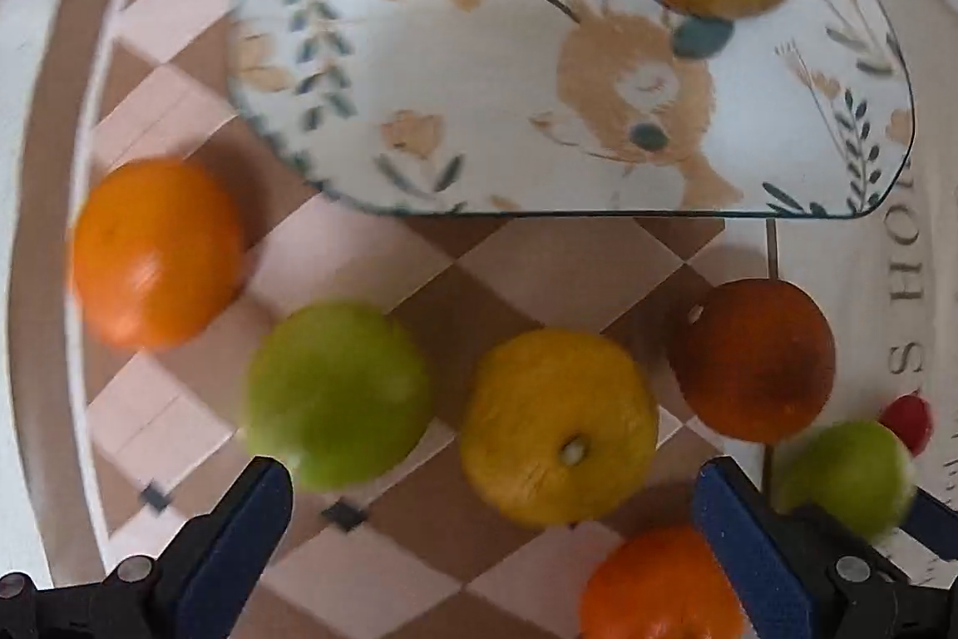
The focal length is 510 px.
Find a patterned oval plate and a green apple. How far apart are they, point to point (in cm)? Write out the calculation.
Patterned oval plate: at (414, 88), depth ≈ 15.9 cm
Green apple: at (341, 381), depth ≈ 12.3 cm
Gap across the image ≈ 9.4 cm
Depth gap = 15.9 - 12.3 = 3.6 cm
Distance = sqrt(gap across the image^2 + depth gap^2) = sqrt(9.4^2 + 3.6^2) = 10.1 cm
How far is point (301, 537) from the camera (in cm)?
16.6
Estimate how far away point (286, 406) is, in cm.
12.1
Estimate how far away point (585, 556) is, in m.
0.173
